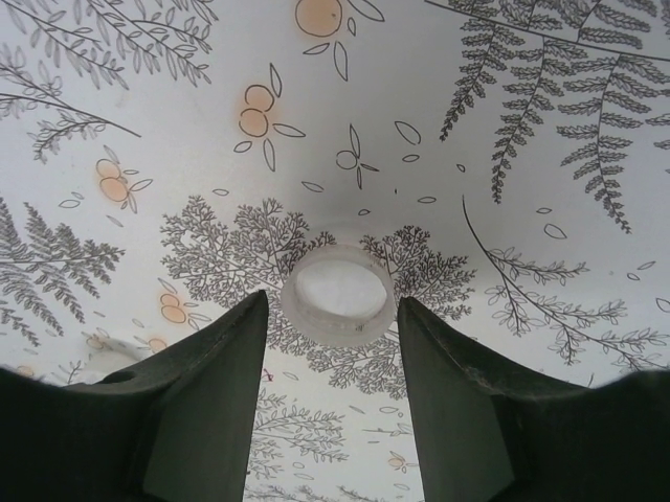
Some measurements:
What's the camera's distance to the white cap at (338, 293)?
16.1 centimetres.
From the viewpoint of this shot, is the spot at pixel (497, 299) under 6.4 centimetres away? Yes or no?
No.
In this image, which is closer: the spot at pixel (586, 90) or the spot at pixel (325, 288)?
The spot at pixel (586, 90).
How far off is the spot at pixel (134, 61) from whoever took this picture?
12.4 centimetres.
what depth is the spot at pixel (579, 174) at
12.5 centimetres.
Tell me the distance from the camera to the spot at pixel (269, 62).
12.0 centimetres.
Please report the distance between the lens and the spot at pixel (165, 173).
14.3 centimetres.
